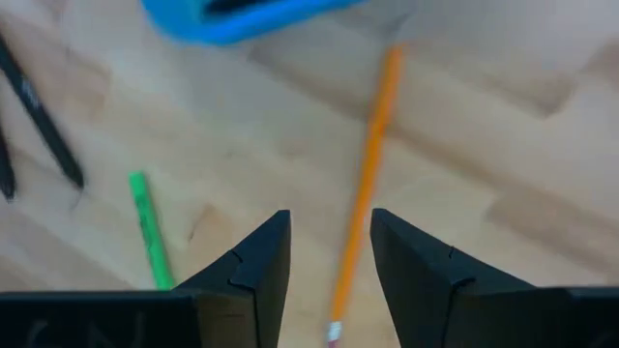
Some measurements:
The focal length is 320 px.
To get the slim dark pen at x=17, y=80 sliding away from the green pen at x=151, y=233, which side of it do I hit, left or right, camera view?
right
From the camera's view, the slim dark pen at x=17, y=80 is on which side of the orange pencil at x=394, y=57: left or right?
left
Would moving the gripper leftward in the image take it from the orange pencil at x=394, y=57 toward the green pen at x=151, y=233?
yes
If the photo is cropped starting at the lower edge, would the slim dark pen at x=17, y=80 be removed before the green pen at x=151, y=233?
no
